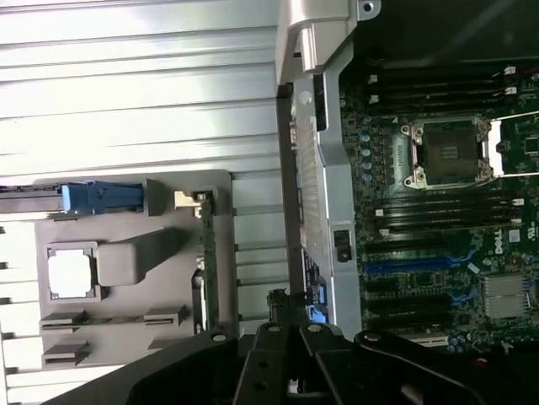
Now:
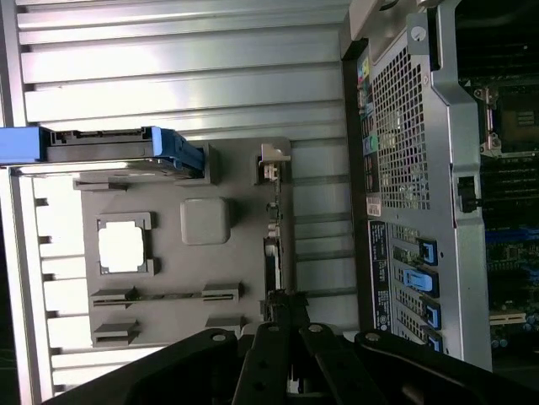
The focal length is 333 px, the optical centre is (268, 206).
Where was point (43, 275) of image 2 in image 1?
[1, 299]
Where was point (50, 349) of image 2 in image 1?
[6, 369]
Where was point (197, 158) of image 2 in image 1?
[132, 195]
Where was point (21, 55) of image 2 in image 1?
out of view
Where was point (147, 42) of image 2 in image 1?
[97, 80]
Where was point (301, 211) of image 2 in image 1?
[243, 238]
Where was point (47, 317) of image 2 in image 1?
[3, 339]
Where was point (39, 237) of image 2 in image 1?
out of view
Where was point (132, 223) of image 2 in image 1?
[81, 251]
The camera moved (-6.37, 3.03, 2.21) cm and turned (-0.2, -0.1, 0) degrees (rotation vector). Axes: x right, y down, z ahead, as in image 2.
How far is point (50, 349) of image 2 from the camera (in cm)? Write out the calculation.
In image 1: (6, 369)
Lens distortion: small
Without the rotation = (6, 369) rotated by (0.2, 0.1, 0) degrees = (7, 367)
Shift in x = 7 - 50 = -43 px
Pixels from centre = 7 - 268 = -261 px
Depth = (focal length * move right - pixels from centre * move ahead) / shift = (333 * (-6.37) - (-261) * 2.21) / (-43) = (-2121.21 - (-576.81)) / (-43) = -1544.4 / (-43) = 35.9 cm
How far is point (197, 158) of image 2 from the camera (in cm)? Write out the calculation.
In image 1: (132, 195)
Lens distortion: small
Without the rotation = (132, 195) rotated by (0.2, 0.1, 0) degrees = (133, 194)
Shift in x = 133 - 197 = -64 px
Pixels from centre = 133 - 268 = -135 px
Depth = (focal length * move right - pixels from centre * move ahead) / shift = (333 * (-6.37) - (-135) * 2.21) / (-64) = (-2121.21 - (-298.35)) / (-64) = -1822.86 / (-64) = 28.5 cm
